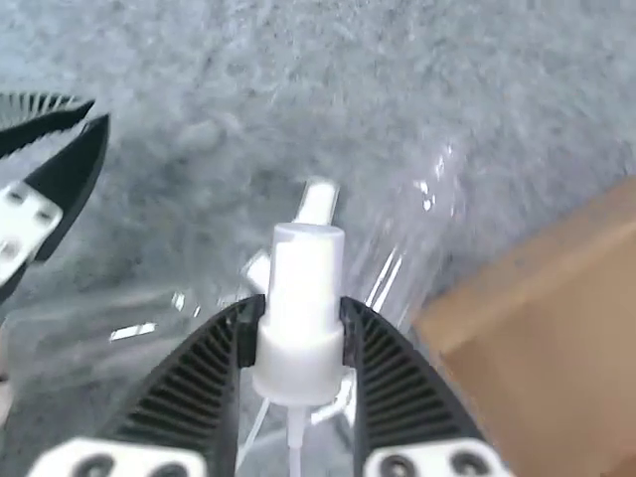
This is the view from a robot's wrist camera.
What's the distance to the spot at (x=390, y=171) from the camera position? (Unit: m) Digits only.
0.25
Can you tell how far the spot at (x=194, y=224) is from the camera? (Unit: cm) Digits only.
24
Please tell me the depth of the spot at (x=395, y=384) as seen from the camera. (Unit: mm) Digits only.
97
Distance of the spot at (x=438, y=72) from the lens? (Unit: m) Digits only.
0.25
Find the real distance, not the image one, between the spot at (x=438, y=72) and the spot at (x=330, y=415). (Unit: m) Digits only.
0.20
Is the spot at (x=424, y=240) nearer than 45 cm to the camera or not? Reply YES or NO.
YES.
